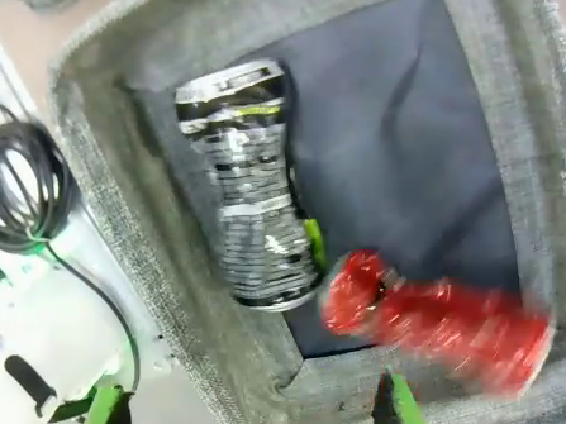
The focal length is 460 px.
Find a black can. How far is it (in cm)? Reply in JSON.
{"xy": [253, 195], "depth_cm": 23.3}
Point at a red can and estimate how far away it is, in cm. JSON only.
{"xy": [429, 320], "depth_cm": 23.0}
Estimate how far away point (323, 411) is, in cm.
31.2
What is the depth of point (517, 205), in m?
0.232
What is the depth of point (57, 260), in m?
0.505
